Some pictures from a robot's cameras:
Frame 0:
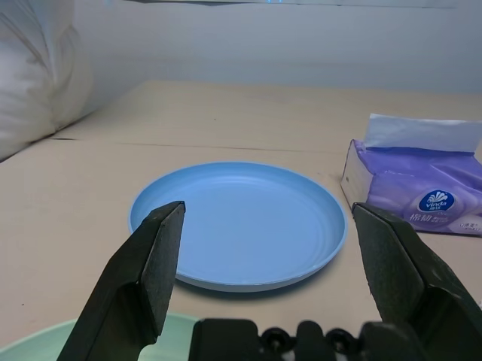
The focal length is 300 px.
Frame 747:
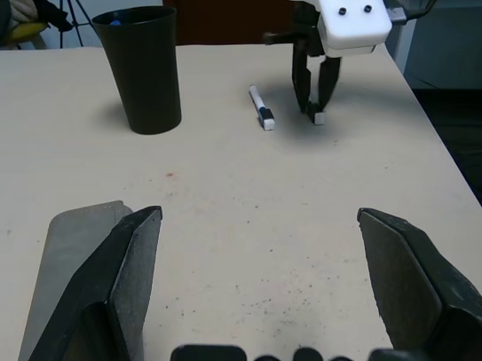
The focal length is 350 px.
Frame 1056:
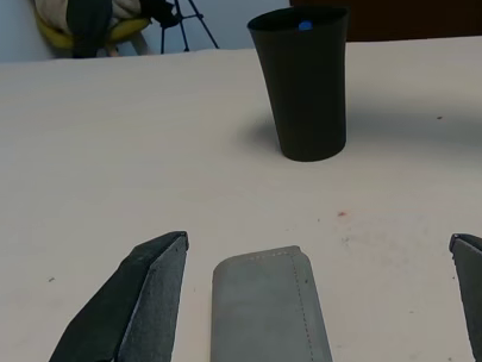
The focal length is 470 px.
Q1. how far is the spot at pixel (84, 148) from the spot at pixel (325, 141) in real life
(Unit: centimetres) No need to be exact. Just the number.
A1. 28

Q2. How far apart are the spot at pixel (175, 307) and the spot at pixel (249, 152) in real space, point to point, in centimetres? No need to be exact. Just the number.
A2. 34

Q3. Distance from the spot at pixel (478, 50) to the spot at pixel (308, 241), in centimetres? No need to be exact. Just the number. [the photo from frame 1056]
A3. 39

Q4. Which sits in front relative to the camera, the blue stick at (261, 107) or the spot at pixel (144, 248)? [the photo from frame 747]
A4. spot at pixel (144, 248)

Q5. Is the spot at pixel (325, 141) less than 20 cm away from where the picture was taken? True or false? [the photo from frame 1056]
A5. False.

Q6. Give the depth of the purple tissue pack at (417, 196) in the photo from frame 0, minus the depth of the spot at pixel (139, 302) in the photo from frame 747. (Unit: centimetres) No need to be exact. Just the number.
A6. 16

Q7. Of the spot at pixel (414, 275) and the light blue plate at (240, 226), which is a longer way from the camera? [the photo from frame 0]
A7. light blue plate at (240, 226)

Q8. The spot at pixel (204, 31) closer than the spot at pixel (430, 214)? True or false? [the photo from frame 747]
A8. False.

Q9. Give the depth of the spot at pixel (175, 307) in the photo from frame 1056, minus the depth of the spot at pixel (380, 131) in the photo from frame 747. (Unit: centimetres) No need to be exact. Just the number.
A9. -24

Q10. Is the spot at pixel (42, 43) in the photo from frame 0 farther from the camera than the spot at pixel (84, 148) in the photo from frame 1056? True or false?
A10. False.

